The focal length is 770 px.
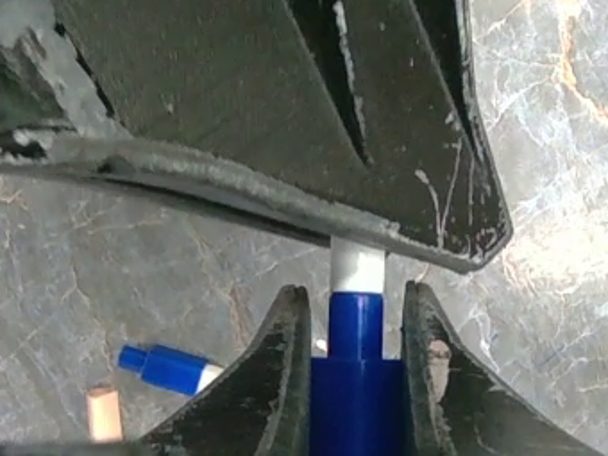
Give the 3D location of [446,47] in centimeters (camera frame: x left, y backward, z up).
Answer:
(-2.3, -12.0, 2.9)

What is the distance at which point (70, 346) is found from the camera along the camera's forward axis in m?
0.320

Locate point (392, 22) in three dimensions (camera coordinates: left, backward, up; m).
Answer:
(-0.014, -0.116, 0.031)

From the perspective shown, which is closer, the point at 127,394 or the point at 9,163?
the point at 9,163

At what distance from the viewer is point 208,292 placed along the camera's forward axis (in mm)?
311

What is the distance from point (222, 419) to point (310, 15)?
54mm

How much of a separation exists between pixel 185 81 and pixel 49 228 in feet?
0.766

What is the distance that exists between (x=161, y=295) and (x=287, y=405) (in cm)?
22.9

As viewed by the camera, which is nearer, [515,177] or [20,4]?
[20,4]

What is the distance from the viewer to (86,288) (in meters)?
0.316

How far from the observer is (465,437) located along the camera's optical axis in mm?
77

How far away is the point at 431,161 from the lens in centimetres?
12.5

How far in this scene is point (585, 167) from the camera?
0.289 metres

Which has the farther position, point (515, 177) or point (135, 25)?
point (515, 177)

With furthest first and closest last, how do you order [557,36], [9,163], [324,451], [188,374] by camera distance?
[188,374], [557,36], [324,451], [9,163]

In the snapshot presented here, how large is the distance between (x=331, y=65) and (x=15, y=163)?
4.7 cm

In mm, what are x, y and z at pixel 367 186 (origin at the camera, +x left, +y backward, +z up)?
(-10, -118, 6)

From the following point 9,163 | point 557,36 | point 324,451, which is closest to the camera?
point 9,163

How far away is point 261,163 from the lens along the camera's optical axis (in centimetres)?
10.5

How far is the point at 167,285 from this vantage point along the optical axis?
31.2 cm

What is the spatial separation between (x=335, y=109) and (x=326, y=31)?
1.2 centimetres

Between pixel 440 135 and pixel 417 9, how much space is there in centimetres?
2.1

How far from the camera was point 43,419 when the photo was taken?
325mm
